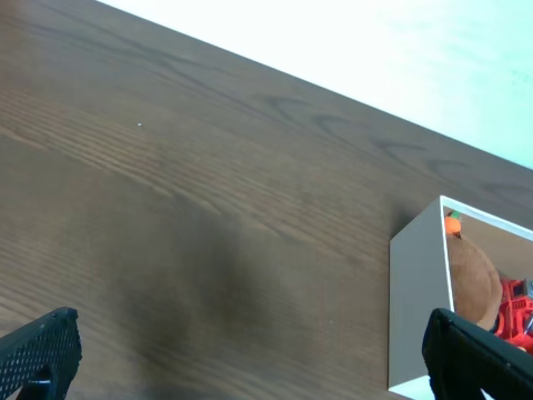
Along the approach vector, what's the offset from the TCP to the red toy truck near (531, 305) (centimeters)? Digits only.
22.1

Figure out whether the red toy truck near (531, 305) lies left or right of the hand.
right

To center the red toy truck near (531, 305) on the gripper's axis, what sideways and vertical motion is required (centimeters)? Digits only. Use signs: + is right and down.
(30.2, 19.3)

